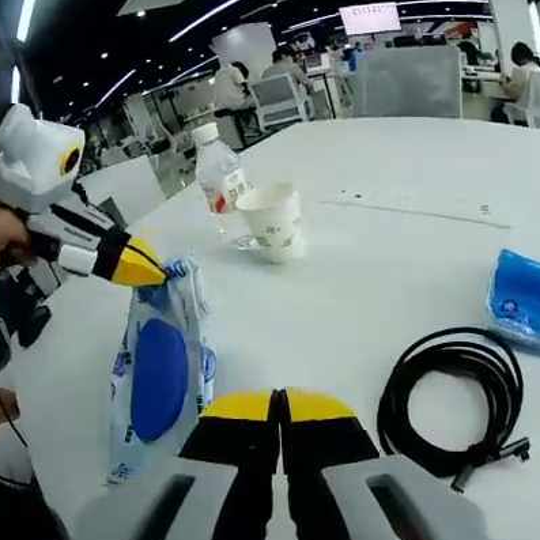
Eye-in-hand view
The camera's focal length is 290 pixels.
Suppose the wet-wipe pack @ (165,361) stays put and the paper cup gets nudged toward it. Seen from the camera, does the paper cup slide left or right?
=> Left
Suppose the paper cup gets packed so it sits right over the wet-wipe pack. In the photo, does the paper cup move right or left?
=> Left
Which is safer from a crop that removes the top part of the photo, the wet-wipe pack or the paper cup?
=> The wet-wipe pack
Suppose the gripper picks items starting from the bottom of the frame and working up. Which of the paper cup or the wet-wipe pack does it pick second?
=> The paper cup
